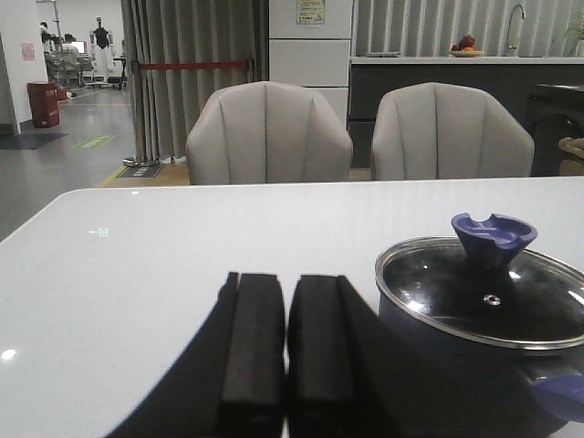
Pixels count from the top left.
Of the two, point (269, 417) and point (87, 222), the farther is point (87, 222).
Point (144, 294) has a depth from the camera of 20 inches.
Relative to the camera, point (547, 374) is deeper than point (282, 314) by 7 inches.
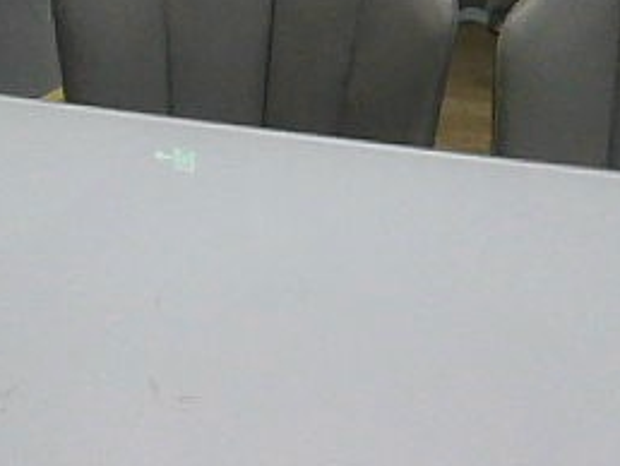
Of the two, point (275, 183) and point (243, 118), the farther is point (243, 118).
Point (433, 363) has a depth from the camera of 25 inches.
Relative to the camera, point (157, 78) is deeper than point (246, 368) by 33 inches.
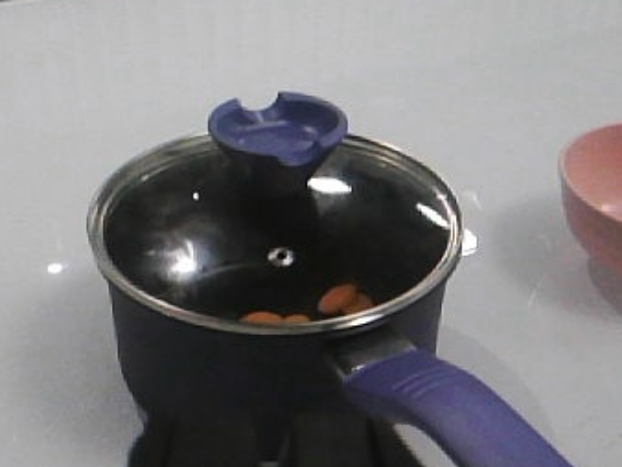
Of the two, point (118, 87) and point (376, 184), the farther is point (118, 87).
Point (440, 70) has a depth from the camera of 30 inches.
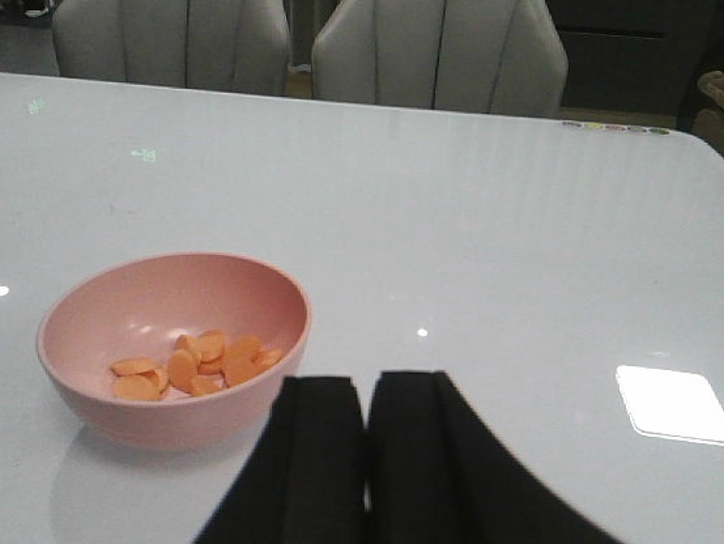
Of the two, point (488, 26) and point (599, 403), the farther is point (488, 26).
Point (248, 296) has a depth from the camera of 15 inches.
